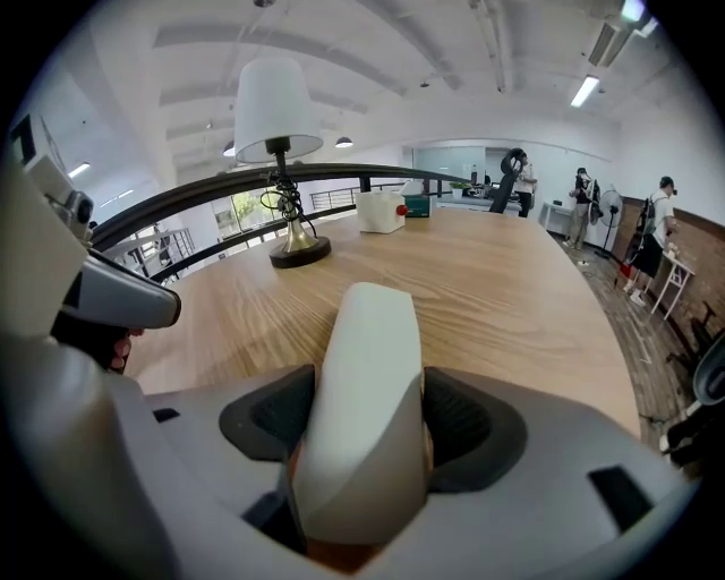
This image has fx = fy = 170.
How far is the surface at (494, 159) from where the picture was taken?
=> ~3071 millimeters
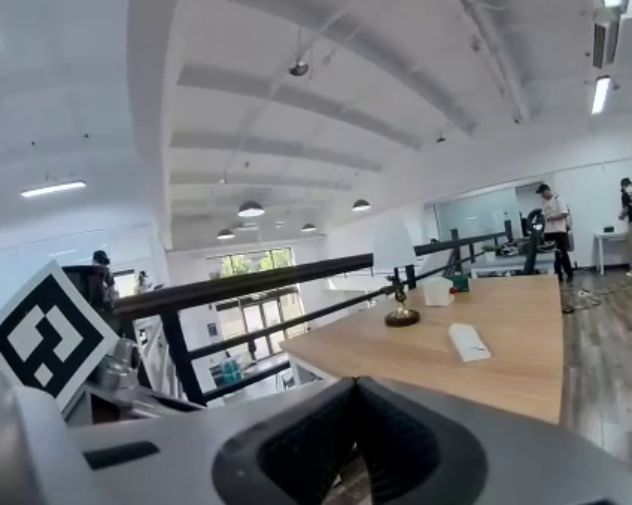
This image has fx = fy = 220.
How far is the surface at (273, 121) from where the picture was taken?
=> ~4009 millimeters
